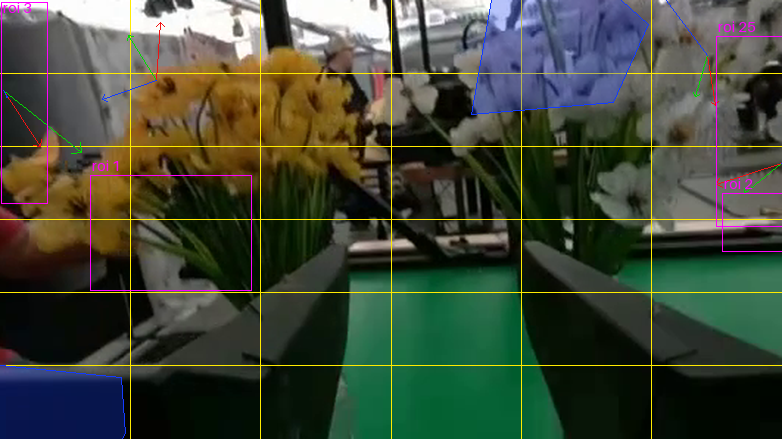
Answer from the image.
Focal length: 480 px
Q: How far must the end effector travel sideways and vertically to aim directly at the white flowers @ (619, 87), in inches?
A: right 4.6 and up 0.7
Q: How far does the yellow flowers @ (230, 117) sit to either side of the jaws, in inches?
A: left 3.9
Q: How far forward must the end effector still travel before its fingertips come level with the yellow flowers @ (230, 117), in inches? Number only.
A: 7.1
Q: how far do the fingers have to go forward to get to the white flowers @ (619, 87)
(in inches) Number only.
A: 6.4
